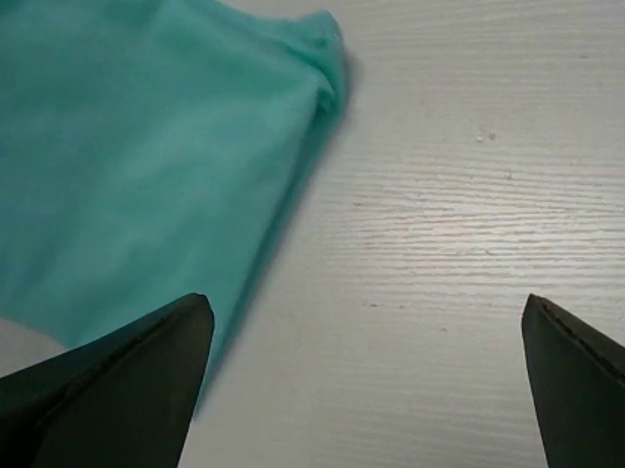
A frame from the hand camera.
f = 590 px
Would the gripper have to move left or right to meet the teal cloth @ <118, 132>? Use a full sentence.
In the photo, the teal cloth @ <118, 132> is found to the left of the gripper.
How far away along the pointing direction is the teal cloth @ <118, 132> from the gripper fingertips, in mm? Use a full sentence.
The gripper's remaining advance to be level with the teal cloth @ <118, 132> is 158 mm.
